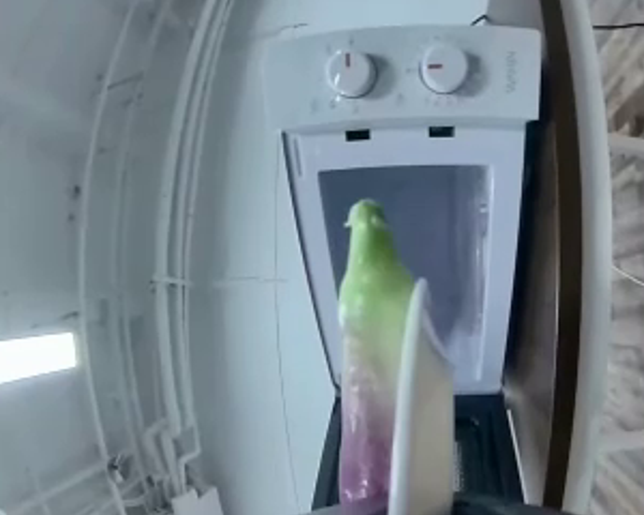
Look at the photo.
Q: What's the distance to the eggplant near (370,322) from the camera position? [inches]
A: The depth is 4.0 in.
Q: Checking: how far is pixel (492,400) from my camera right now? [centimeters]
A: Around 34.5 cm.
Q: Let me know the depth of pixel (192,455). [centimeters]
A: About 242.8 cm.
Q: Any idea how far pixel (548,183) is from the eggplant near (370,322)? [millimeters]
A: Roughly 256 mm in a straight line.
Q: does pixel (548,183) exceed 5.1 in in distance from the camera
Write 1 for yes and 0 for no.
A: 1
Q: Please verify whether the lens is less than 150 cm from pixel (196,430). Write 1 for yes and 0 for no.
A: 0
